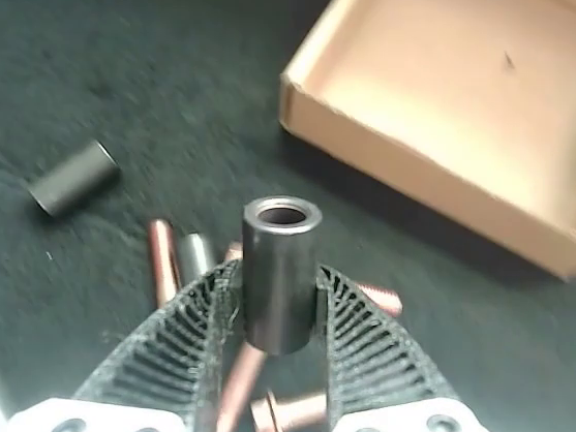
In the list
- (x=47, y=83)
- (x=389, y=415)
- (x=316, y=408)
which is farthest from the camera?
(x=47, y=83)

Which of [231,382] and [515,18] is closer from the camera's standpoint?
[231,382]

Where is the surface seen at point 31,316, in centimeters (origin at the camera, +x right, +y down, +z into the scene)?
(-11.5, 4.5, 21.2)

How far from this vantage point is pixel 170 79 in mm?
252

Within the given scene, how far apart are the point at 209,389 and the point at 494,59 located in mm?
244

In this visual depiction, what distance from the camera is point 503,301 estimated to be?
22.2 centimetres

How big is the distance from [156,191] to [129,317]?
0.061 m

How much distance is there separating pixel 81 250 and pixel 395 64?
186 mm

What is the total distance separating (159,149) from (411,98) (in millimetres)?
133

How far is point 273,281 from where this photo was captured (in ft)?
0.365

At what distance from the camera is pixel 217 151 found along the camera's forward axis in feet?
0.786

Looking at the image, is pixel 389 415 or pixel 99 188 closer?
pixel 389 415

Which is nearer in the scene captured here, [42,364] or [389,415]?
[389,415]

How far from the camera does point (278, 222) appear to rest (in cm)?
12.2

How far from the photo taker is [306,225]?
10.8cm

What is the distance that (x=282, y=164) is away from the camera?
0.238 m

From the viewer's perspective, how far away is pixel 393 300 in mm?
212

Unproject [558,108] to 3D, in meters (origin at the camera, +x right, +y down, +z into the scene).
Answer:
(0.145, -0.058, 0.252)

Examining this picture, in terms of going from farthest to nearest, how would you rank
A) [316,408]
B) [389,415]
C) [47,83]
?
[47,83], [316,408], [389,415]

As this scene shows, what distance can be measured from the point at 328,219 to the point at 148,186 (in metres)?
0.090

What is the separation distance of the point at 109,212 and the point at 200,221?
0.044 metres

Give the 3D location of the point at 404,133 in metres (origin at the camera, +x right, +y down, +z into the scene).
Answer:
(0.060, -0.042, 0.241)

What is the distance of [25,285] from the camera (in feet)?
0.708
